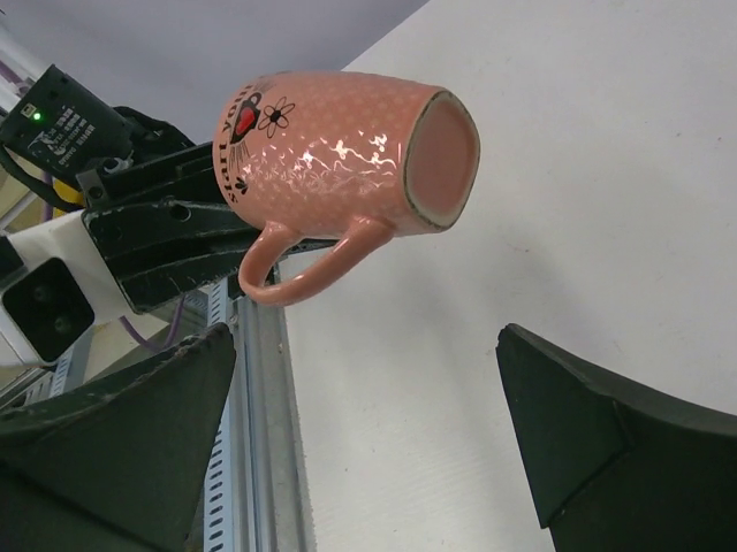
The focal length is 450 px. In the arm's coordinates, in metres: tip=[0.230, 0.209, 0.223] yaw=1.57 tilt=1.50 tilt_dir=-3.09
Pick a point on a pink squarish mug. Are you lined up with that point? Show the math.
Pink squarish mug: at (362, 160)
Going straight down, the gripper lands at: (536, 456)
Gap right in the image ≈ 0.021 m (as if seen from straight overhead; perspective puts the point's pixel left of the landing spot)
Gap up in the image ≈ 0.038 m
Image right, in the arm's axes = (cos(yaw), sin(yaw)) = (cos(1.57), sin(1.57)) = (0.001, 1.000)
Image up, in the arm's axes = (-sin(yaw), cos(yaw)) = (-1.000, 0.001)
Move = gap right × image right + gap up × image up = 0.021 × (0.001, 1.000) + 0.038 × (-1.000, 0.001) = (-0.038, 0.021) m
Goal = tip + move = (0.230, 0.209) + (-0.038, 0.021) = (0.192, 0.230) m
Distance to move = √((-0.038)² + 0.021²) = 0.043 m
Lined up (within 0.02 m)? 0.043 ≥ 0.02, so no
